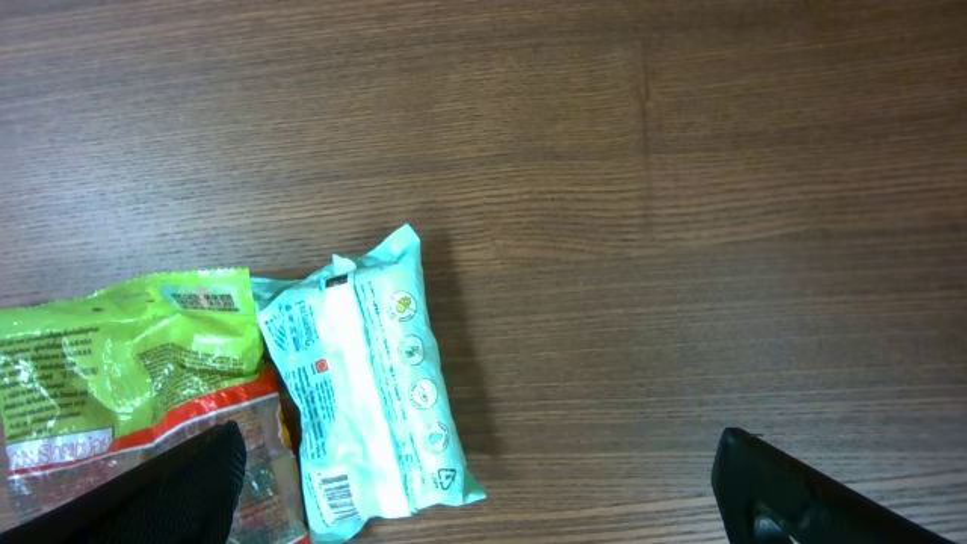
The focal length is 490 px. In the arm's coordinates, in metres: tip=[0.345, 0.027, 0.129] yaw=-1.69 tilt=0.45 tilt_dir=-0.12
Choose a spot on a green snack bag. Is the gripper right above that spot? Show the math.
Green snack bag: at (130, 370)
Going straight down, the gripper lands at: (480, 351)
Error right in the image ≈ -0.162 m
Error up in the image ≈ -0.009 m
Image right, in the arm's axes = (cos(yaw), sin(yaw)) = (cos(-1.69), sin(-1.69)) = (-0.119, -0.993)
Image up, in the arm's axes = (-sin(yaw), cos(yaw)) = (0.993, -0.119)
Move = error right × image right + error up × image up = -0.162 × (-0.119, -0.993) + (-0.009) × (0.993, -0.119) = (0.010, 0.162) m
Goal = tip + move = (0.345, 0.027) + (0.010, 0.162) = (0.355, 0.189) m
Distance to move = √(0.010² + 0.162²) = 0.162 m
Lined up (within 0.02 m)? 0.162 ≥ 0.02, so no
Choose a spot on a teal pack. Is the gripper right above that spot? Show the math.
Teal pack: at (370, 384)
Going straight down, the gripper lands at: (480, 351)
Error right in the image ≈ -0.045 m
Error up in the image ≈ -0.010 m
Image right, in the arm's axes = (cos(yaw), sin(yaw)) = (cos(-1.69), sin(-1.69)) = (-0.119, -0.993)
Image up, in the arm's axes = (-sin(yaw), cos(yaw)) = (0.993, -0.119)
Move = error right × image right + error up × image up = -0.045 × (-0.119, -0.993) + (-0.010) × (0.993, -0.119) = (-0.005, 0.046) m
Goal = tip + move = (0.345, 0.027) + (-0.005, 0.046) = (0.340, 0.073) m
Distance to move = √((-0.005)² + 0.046²) = 0.046 m
Lined up (within 0.02 m)? 0.046 ≥ 0.02, so no
